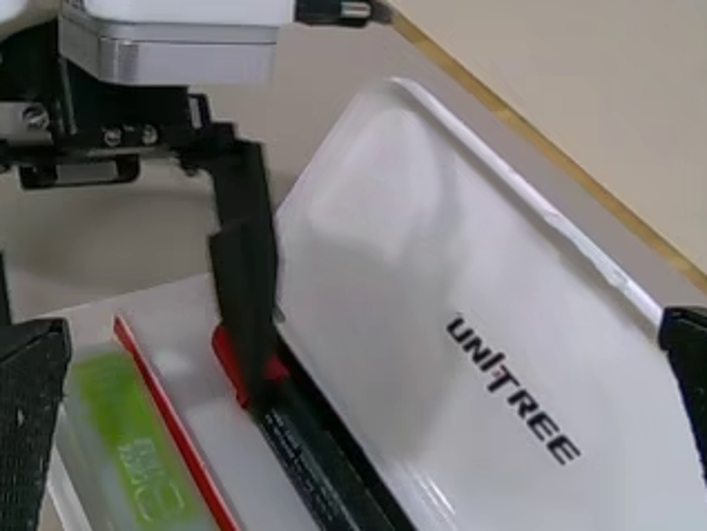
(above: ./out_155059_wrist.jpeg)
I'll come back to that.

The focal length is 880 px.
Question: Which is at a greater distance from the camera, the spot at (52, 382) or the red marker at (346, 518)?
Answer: The red marker at (346, 518)

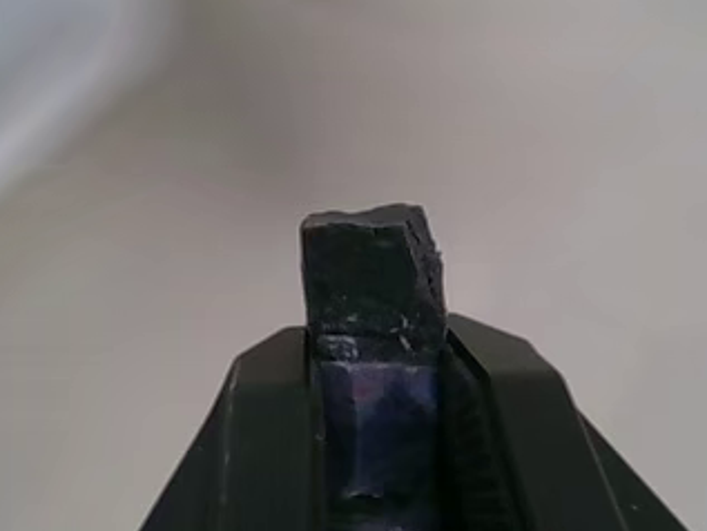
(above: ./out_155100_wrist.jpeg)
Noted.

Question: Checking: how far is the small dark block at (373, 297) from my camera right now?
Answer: 3 inches

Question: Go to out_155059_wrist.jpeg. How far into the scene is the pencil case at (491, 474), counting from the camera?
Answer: 10 inches

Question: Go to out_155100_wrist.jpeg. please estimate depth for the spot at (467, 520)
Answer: 3 inches

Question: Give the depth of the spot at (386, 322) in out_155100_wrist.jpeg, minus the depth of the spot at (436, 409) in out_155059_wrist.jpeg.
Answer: -7 inches

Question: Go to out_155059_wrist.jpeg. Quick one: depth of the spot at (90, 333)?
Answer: 12 inches

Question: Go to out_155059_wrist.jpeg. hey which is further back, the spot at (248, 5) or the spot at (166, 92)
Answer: The spot at (166, 92)

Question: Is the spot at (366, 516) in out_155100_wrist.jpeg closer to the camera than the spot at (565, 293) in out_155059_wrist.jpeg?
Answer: Yes

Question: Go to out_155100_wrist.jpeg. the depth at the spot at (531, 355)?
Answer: 3 inches

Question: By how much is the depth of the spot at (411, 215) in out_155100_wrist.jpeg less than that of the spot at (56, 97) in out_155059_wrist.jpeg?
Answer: 5 inches

